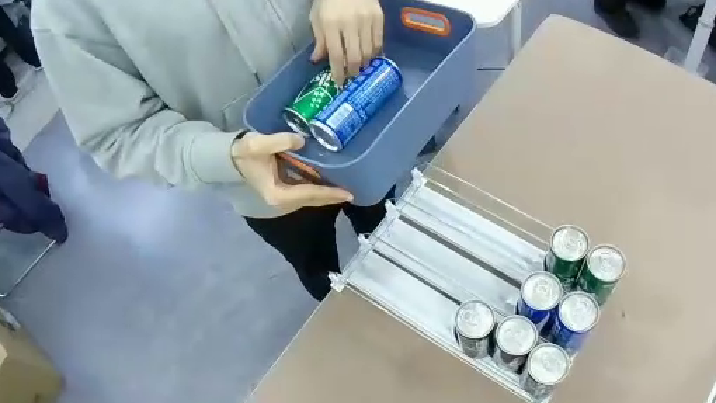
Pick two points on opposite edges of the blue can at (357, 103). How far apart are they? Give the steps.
Actual size: about 4.9 cm
Endpoints: (343, 90), (371, 117)
Size in pixels = sqrt((371 - 343)^2 + (117 - 90)^2) = 39 px
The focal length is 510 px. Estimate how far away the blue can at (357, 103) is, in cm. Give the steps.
Depth = focal length * actual size / size in pixels = 510 * 4.9 / 39 = 64.1 cm
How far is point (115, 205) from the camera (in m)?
2.137
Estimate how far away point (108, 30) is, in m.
0.493
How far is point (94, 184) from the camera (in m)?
2.226
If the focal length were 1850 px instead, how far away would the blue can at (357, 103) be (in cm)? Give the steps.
Depth = focal length * actual size / size in pixels = 1850 * 4.9 / 39 = 232.4 cm
